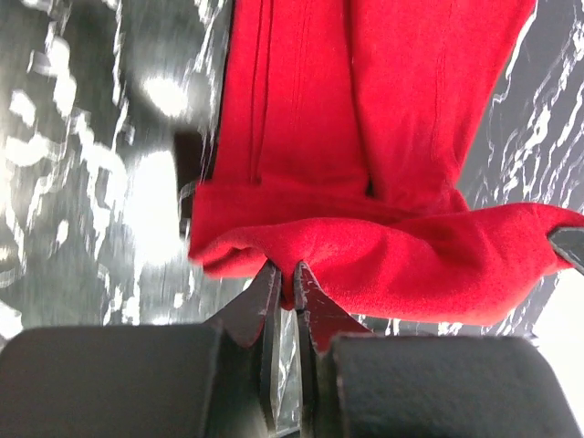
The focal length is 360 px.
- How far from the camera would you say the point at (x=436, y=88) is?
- ~0.266 m.
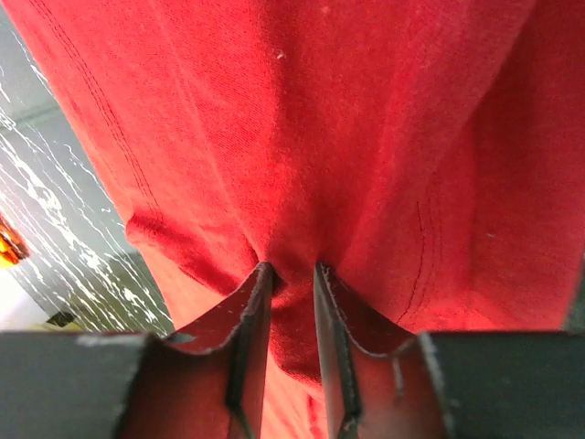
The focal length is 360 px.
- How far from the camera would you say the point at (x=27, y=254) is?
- ~0.496 m.
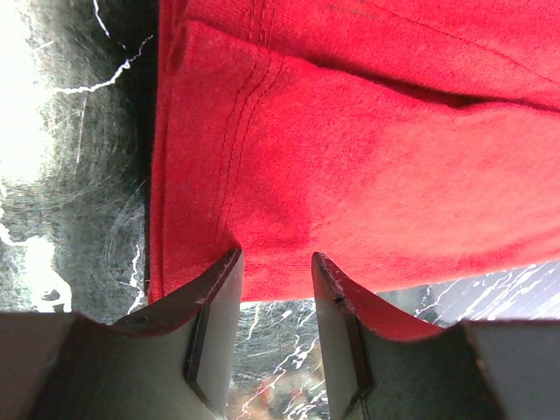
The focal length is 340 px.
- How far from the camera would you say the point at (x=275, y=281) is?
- ~0.171 m.
